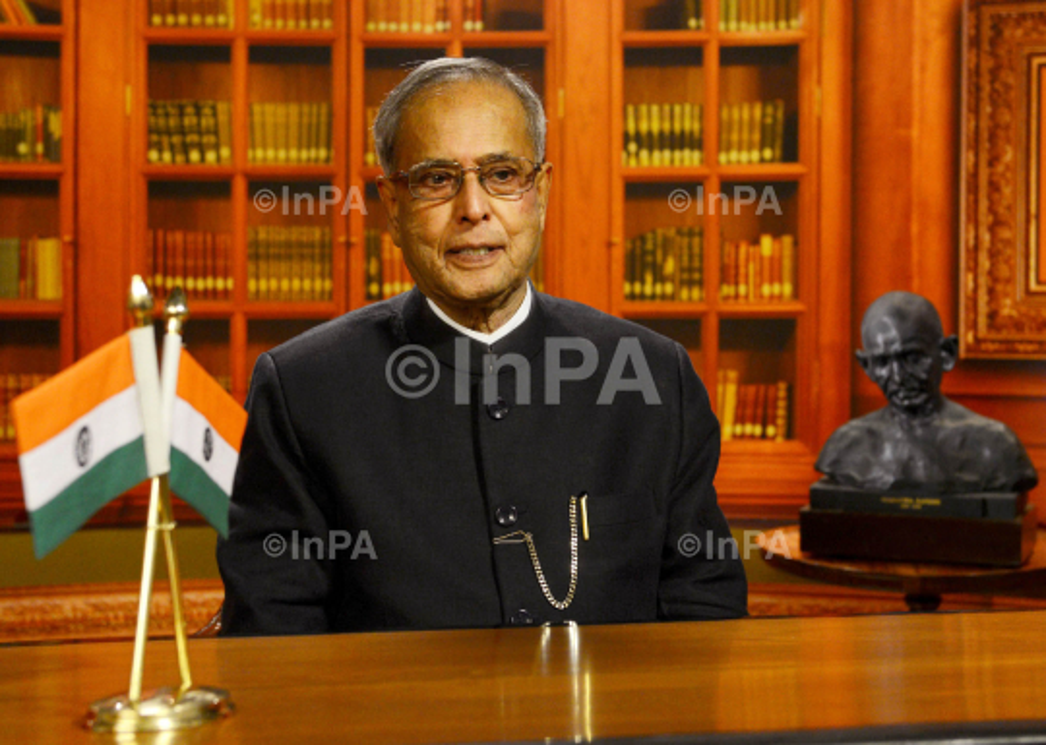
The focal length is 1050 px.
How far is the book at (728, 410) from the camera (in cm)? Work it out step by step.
Edge pixels: (728, 369), (728, 440)
Physical span ≈ 26.5 cm
Span in the image = 440 - 369 = 71 px
Depth = focal length * physical span / span in the image = 1050 * 26.5 / 71 = 391.9 cm
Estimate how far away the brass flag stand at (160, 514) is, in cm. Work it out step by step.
Edge pixels: (183, 293), (143, 732)
Physical span ≈ 32.5 cm
Span in the image = sqrt((183 - 143)^2 + (732 - 293)^2) = 441 px
Depth = focal length * physical span / span in the image = 1050 * 32.5 / 441 = 77.4 cm
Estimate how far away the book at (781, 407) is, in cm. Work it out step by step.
Edge pixels: (782, 381), (781, 441)
Physical span ≈ 22.5 cm
Span in the image = sqrt((782 - 781)^2 + (441 - 381)^2) = 60 px
Depth = focal length * physical span / span in the image = 1050 * 22.5 / 60 = 393.8 cm
